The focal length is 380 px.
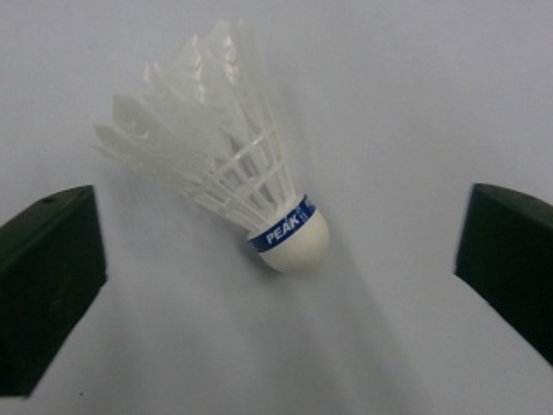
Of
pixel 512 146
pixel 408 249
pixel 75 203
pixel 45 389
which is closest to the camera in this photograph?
pixel 75 203

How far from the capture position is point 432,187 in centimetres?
16.8

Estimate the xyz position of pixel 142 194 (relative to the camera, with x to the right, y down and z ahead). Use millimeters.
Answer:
(-54, -5, 149)

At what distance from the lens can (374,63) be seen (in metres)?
0.182

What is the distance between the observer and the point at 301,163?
16.2 cm

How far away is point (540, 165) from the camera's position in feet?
0.588

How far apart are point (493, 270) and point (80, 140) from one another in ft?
0.495

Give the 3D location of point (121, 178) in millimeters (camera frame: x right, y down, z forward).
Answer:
(-63, -12, 149)

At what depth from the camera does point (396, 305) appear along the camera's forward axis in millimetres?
152

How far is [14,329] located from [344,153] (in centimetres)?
13.7

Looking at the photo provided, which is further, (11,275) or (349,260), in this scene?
(349,260)

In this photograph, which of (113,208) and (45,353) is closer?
(45,353)

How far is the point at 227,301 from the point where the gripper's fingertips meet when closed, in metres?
0.047

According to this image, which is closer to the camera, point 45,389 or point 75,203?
point 75,203

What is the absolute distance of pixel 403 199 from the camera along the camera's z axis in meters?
0.164

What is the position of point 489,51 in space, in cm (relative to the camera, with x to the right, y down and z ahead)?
(10.6, -7.8, 19.3)

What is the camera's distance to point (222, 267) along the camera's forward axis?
14.6 centimetres

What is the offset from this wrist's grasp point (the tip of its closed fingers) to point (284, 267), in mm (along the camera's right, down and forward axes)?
(1, 14, 19)

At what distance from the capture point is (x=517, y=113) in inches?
7.30

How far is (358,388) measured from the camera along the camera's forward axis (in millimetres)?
141

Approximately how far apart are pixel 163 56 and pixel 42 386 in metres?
0.141

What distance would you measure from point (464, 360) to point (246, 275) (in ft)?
0.297

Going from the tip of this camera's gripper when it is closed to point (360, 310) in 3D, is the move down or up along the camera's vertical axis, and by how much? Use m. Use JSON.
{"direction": "down", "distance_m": 0.034}

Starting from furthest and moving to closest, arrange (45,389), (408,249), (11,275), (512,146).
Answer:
1. (512,146)
2. (408,249)
3. (45,389)
4. (11,275)

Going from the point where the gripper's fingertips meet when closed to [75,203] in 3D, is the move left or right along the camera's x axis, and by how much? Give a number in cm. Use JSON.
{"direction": "left", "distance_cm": 4.5}

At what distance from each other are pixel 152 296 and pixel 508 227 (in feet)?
0.378

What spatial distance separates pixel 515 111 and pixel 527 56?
0.113ft
